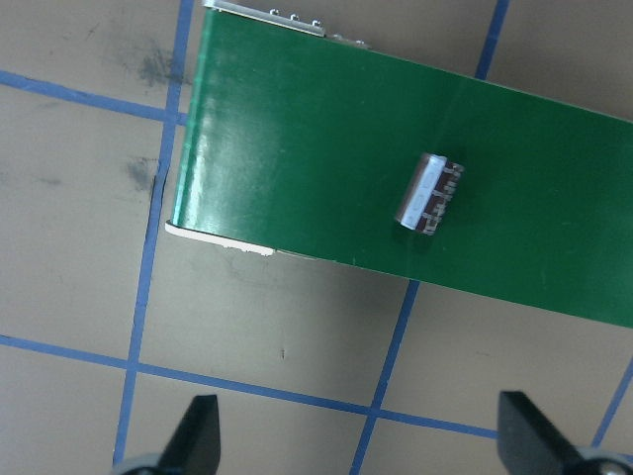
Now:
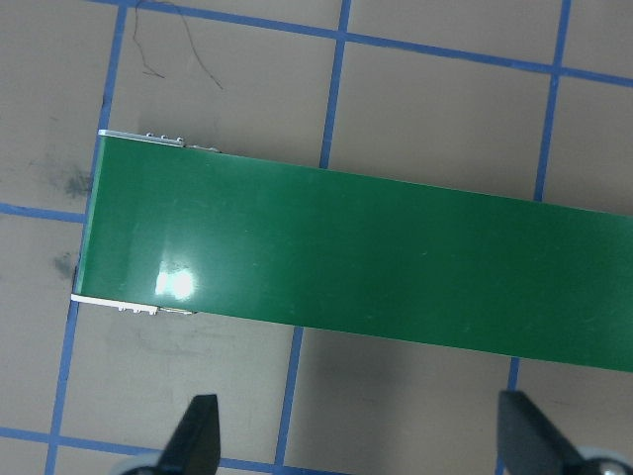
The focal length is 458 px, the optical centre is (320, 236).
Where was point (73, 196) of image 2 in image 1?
[150, 83]
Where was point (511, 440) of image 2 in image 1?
on the gripper
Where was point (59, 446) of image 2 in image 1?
[138, 373]
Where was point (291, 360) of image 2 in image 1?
[403, 306]
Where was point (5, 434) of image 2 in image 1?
[77, 357]
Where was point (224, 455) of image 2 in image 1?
[317, 394]
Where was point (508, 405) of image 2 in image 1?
on the gripper
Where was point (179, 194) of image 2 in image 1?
[312, 105]
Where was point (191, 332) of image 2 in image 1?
[292, 266]
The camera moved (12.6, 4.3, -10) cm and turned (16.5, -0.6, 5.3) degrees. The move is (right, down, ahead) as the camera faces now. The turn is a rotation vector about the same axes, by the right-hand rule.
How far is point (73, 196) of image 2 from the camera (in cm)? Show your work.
Match in image 1: (150, 83)
Lens distortion: small
Corrected for the turn = (150, 83) rotated by (-16.5, 0.6, -5.3) degrees = (156, 235)
Disparity in x = 156 - 73 = 83 px
Pixels from centre = 156 - 320 = -164 px
Depth = (focal length * move right - pixels from centre * move ahead) / disparity = (458 * 12.6 - (-164) * (-10)) / 83 = (5770.8 - 1640) / 83 = 4130.8 / 83 = 49.8 cm
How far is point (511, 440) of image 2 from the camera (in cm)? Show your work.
Match in image 1: it moves with the camera, so can't triangulate
Depth by eye: about 13.6 cm
